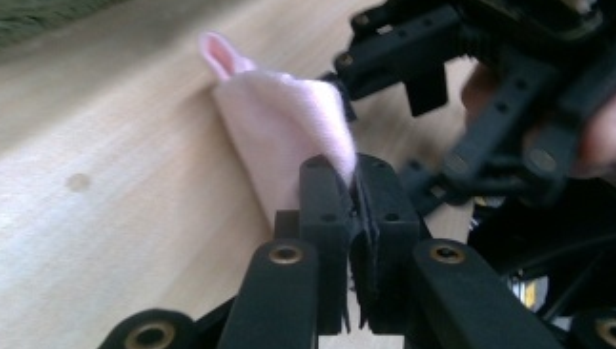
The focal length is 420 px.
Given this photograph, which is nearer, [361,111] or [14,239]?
[14,239]

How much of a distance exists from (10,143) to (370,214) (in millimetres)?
108

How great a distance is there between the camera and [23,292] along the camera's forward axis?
10.6 cm

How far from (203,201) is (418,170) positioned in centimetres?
7.7

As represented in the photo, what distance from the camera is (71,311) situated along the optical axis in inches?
4.35

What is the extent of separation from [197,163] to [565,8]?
0.126 m

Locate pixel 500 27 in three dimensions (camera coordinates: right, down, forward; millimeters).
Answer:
(61, -47, 130)

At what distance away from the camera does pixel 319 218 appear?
0.248 ft

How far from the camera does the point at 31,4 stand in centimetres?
12.4

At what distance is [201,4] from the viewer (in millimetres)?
190

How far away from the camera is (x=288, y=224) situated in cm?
8.4

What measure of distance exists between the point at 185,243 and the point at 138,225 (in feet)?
0.053

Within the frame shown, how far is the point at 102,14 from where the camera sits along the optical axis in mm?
156

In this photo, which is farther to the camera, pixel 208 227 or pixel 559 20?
pixel 208 227

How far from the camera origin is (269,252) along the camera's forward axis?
0.067 meters

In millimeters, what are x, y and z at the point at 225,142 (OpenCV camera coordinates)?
(-33, -13, 165)

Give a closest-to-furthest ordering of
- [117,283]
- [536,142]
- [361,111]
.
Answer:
1. [536,142]
2. [117,283]
3. [361,111]

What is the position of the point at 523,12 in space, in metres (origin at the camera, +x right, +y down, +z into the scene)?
(0.062, -0.047, 0.118)

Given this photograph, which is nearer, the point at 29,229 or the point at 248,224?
the point at 29,229

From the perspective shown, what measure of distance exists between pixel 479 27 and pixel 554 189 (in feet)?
0.241

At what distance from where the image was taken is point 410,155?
0.771 ft

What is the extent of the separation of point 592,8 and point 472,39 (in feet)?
0.149

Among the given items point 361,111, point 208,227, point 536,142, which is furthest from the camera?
point 361,111
